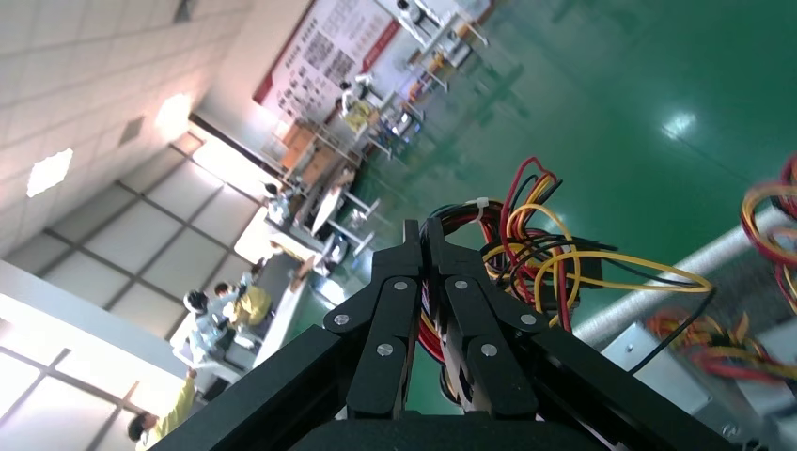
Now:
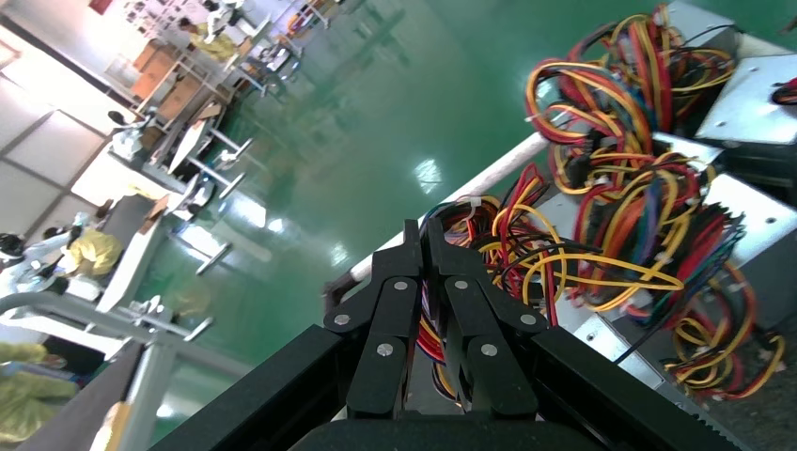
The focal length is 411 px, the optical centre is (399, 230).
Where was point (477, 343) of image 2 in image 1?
on the gripper
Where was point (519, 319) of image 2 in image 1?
on the gripper
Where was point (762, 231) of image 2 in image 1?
out of view
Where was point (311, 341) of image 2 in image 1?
on the gripper
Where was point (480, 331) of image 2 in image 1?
on the gripper
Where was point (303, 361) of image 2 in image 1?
on the gripper
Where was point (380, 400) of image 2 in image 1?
on the gripper
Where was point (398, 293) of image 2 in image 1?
on the gripper
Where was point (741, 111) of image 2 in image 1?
out of view
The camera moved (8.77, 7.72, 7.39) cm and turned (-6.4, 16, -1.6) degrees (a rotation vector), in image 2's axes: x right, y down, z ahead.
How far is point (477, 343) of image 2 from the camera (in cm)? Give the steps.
Same point in image 1: it moves with the camera, so can't triangulate
Estimated depth ≈ 9.7 cm
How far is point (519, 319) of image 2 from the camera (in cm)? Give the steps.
Same point in image 1: it moves with the camera, so can't triangulate
Estimated depth ≈ 10.9 cm
